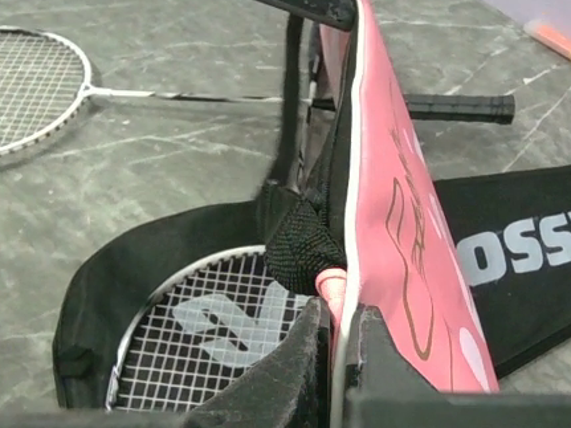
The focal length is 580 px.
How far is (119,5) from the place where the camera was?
2.335 ft

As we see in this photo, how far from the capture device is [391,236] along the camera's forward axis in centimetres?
17.1

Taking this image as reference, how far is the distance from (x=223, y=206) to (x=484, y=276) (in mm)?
226

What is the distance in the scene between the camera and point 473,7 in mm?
742

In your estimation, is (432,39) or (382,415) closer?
(382,415)

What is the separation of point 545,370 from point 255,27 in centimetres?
49.8

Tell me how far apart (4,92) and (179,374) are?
0.364 m

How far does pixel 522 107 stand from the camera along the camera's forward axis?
2.013ft

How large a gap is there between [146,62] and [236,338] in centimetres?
34.9

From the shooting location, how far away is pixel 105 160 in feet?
1.812

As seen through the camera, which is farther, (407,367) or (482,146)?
(482,146)

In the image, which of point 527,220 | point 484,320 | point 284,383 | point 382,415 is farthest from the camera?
point 527,220

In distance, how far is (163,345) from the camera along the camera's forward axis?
418mm

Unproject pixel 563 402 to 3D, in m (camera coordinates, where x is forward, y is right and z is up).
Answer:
(0.031, 0.016, -0.011)

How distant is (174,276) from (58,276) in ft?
0.308

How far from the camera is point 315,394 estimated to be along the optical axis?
0.084 metres

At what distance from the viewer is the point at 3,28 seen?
2.213ft

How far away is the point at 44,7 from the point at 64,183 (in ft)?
0.919

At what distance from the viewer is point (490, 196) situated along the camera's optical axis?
516 millimetres

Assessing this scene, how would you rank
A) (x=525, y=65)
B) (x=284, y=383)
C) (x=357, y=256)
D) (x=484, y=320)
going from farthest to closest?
(x=525, y=65)
(x=484, y=320)
(x=357, y=256)
(x=284, y=383)

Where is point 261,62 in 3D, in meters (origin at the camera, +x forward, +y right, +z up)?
(0.651, -0.023, 0.165)

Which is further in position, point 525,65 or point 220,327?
point 525,65

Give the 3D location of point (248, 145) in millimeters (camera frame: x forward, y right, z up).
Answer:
(568, -33, 65)
